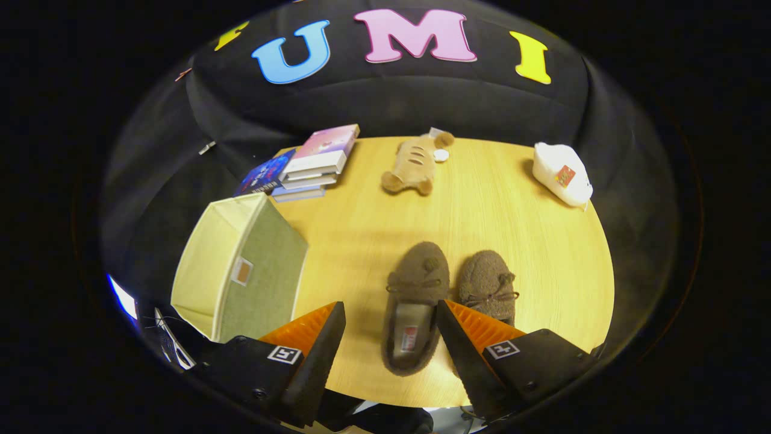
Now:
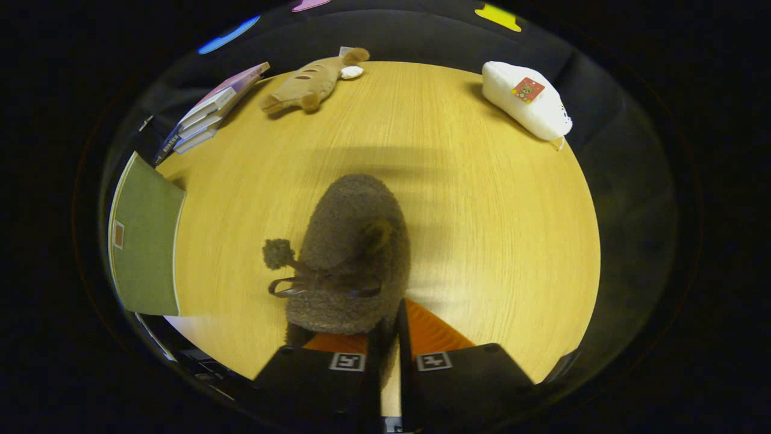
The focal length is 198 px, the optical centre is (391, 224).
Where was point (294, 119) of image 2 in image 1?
[411, 198]
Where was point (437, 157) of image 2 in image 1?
[514, 232]
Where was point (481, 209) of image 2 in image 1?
[539, 262]
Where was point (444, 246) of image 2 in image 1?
[523, 285]
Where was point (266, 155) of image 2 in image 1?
[398, 226]
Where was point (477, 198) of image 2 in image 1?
[537, 256]
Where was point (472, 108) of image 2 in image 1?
[527, 189]
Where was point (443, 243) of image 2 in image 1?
[522, 283]
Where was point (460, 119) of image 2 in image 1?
[522, 202]
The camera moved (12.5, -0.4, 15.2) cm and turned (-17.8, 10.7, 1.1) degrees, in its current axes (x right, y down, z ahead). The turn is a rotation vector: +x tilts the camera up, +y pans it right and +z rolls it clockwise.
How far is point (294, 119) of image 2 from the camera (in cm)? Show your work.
Same point in image 1: (411, 198)
Lens distortion: too large to triangulate
Depth: about 26.3 cm
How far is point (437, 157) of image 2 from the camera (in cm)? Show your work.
Same point in image 1: (514, 232)
Lens distortion: too large to triangulate
Depth: about 22.8 cm
